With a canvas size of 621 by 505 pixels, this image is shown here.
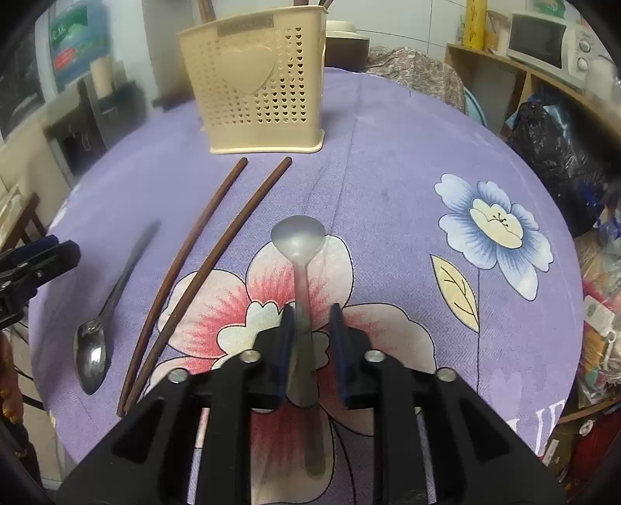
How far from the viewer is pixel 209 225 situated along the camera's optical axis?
6.80 inches

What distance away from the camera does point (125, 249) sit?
16.0cm

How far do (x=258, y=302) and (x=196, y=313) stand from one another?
40 mm

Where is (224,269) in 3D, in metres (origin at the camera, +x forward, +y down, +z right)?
(0.148, 0.011, -0.056)

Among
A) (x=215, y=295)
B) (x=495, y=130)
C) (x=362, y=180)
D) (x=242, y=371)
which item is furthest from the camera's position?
(x=495, y=130)

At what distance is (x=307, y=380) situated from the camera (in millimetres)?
106

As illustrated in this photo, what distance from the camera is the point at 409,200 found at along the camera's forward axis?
0.604 ft

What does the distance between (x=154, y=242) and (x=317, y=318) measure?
0.465 ft

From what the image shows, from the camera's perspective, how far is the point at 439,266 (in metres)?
0.144

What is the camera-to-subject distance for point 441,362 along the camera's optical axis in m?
0.105

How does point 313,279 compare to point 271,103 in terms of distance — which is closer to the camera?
point 313,279

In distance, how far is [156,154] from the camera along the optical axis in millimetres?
264

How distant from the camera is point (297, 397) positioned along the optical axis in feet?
0.329

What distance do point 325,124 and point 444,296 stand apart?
0.826ft

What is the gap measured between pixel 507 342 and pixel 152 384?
0.216m

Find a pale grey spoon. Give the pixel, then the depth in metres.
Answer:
(299, 241), 0.160 metres

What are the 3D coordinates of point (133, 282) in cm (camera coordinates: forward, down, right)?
(14.1, 2.3, -13.2)

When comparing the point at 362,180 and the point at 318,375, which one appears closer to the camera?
the point at 318,375

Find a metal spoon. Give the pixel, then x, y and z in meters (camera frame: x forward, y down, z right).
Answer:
[117,288], at (0.137, 0.028, -0.150)

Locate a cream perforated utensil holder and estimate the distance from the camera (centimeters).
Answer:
(264, 86), 17.9 centimeters
